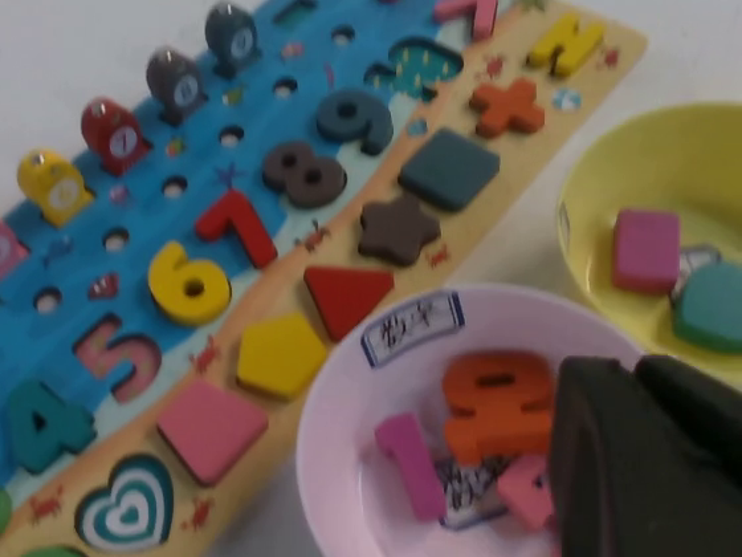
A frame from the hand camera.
- How far should the jaws open to grab the paler pink trapezoid (metres)?
- roughly 0.030 meters
- What is the direct line distance between the pink bowl at column 331, row 452 and the yellow bowl at column 596, row 186 (metres)?
- approx 0.145 meters
